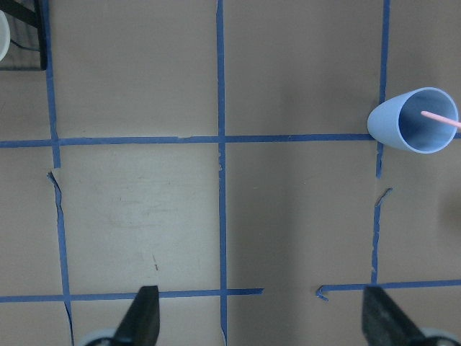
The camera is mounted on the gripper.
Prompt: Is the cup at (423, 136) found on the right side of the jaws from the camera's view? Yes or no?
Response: Yes.

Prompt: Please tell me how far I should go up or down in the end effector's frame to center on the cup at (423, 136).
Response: Up 75 mm.

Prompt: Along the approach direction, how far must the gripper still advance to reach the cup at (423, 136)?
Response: 308 mm.

